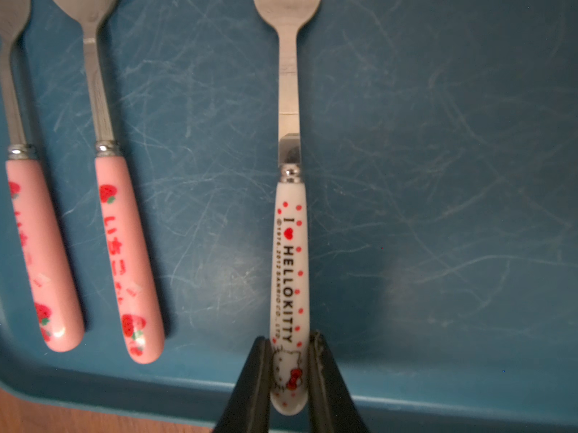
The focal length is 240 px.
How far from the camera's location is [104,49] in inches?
3.80

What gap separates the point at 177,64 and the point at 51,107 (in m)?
0.060

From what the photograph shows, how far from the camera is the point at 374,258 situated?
0.098 metres

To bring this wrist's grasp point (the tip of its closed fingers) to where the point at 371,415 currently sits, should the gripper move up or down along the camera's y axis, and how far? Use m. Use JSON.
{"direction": "down", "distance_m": 0.033}

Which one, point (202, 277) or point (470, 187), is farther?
point (202, 277)

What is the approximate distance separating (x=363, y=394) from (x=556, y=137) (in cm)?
11.9

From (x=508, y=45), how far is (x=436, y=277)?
0.259 ft

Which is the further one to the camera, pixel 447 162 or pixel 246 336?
pixel 246 336

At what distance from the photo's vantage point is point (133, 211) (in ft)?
0.336

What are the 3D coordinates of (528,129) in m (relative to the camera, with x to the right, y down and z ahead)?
(0.083, -0.028, 0.083)

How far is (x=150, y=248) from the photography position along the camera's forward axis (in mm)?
110

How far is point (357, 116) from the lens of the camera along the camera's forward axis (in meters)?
0.089

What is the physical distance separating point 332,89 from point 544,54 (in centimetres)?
7.0

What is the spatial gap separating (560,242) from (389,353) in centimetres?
7.4

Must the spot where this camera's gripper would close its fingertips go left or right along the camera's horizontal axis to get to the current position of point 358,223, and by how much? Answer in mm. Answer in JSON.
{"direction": "right", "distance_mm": 26}

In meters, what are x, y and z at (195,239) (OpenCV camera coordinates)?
(-0.041, 0.009, 0.106)

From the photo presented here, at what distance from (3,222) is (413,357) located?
0.647 feet

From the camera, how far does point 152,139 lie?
0.330ft

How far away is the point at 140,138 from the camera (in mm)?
101

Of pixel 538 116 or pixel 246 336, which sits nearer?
pixel 538 116

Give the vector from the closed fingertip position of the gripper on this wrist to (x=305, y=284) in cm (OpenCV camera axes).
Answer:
(0.4, -2.7, -1.0)

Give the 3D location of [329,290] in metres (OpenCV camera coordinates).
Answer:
(0.017, 0.029, 0.103)

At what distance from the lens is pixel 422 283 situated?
9.7 cm

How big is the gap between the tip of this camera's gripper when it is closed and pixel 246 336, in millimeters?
26

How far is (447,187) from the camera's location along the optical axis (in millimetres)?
90
